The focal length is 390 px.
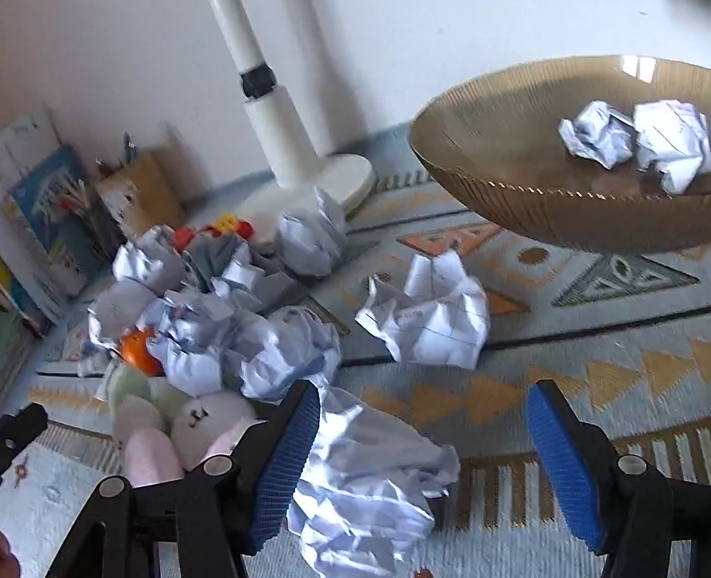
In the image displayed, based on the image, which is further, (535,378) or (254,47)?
(254,47)

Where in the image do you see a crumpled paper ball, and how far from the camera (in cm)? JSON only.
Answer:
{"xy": [371, 483], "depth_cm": 10.7}

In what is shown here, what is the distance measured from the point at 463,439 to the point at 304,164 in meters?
0.315

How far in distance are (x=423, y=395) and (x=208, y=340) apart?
0.103 meters

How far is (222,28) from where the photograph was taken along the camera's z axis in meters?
0.299

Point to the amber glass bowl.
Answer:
[607, 211]

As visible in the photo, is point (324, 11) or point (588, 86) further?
point (324, 11)

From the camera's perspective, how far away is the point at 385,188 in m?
0.350

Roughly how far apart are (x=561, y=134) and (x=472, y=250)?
0.436 feet

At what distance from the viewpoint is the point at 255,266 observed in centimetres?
23.8

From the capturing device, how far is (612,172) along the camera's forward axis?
0.238 m

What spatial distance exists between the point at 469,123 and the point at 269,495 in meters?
0.292

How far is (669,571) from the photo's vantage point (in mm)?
72

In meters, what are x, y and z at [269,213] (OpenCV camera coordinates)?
(-0.083, -0.071, 0.365)

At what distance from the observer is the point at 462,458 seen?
0.144m

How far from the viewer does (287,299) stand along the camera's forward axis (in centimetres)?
27.5

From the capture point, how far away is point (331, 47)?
361mm

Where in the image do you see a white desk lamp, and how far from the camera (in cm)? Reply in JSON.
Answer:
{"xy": [288, 152], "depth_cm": 37.3}

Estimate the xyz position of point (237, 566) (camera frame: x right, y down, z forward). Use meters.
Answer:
(-0.022, 0.046, 0.052)

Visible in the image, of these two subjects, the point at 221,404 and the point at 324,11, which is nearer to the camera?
the point at 221,404
